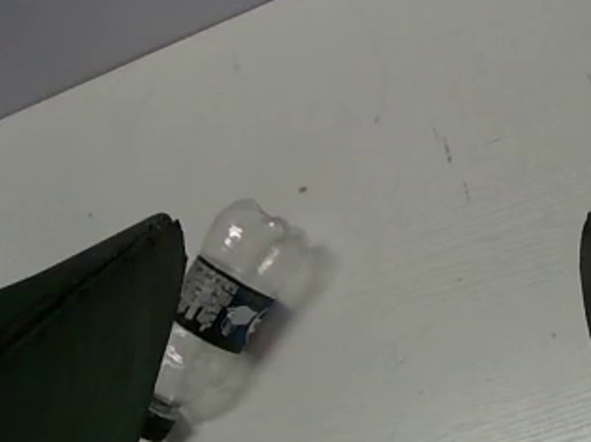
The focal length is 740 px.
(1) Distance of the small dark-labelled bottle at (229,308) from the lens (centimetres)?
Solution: 46.2 cm
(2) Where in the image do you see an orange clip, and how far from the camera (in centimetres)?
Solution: no orange clip visible
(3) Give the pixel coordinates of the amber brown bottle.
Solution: not visible
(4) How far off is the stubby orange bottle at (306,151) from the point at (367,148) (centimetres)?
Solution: not in this picture
